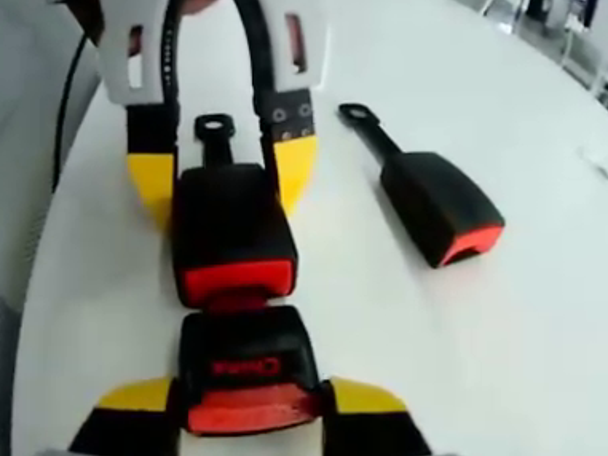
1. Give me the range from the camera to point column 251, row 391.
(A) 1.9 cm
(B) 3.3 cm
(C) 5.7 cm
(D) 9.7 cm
D
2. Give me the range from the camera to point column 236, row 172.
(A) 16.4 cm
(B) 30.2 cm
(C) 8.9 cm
A
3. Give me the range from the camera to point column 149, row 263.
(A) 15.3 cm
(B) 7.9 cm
A
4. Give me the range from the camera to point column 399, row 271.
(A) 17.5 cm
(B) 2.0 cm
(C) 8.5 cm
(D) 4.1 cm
A
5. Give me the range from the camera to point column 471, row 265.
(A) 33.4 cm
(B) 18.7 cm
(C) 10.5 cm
B
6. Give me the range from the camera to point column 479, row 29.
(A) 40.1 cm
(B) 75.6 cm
B
